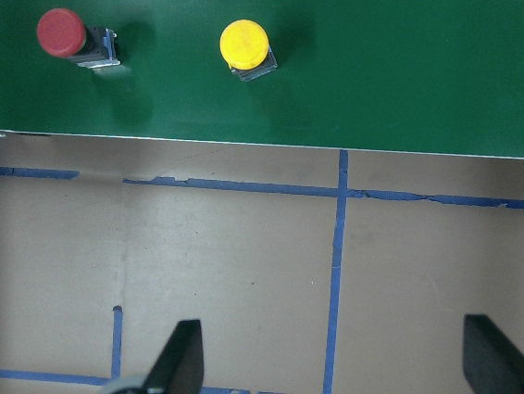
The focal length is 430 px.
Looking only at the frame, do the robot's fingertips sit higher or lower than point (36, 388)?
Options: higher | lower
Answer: higher
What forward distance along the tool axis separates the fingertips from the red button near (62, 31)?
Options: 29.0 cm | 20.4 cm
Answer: 20.4 cm
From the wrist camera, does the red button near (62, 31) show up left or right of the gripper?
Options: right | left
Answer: left
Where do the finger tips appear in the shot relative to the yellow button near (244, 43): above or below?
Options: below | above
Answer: below
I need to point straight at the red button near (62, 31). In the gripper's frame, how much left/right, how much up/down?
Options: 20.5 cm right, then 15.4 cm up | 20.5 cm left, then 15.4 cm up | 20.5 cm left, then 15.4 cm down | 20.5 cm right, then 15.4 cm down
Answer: 20.5 cm left, then 15.4 cm up
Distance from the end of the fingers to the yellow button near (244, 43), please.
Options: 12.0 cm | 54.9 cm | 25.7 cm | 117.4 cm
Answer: 25.7 cm
